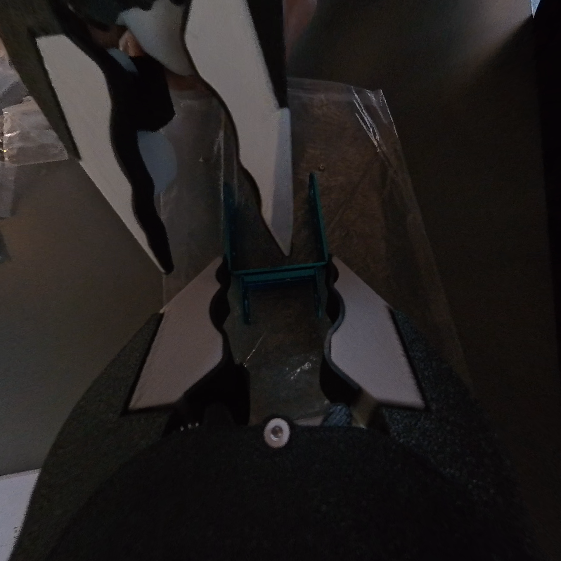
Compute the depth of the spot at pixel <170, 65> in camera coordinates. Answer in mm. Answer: About 110mm.
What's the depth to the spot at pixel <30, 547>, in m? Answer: It's 0.04m away.
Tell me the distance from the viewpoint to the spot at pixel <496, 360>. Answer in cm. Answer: Roughly 14cm from the viewpoint.
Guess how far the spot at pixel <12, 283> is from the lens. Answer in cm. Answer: 16cm.
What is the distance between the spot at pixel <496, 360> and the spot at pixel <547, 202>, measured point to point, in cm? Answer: I get 12cm.
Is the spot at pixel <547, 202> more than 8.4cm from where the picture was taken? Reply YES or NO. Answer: YES
